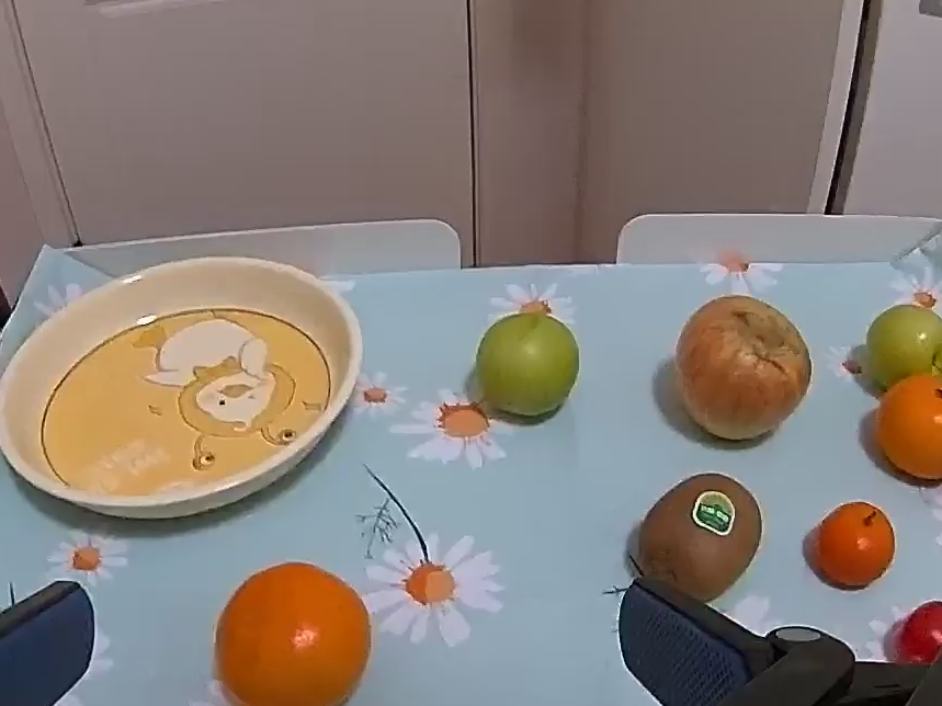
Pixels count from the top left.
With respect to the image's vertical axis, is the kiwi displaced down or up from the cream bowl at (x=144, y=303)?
down
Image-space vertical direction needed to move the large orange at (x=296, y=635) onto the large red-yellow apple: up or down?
up
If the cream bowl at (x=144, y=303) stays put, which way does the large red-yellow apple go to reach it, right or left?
left
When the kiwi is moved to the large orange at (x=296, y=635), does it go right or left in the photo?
left
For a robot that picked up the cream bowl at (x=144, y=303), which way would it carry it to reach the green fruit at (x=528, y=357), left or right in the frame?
right
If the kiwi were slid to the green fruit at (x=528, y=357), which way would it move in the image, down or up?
up
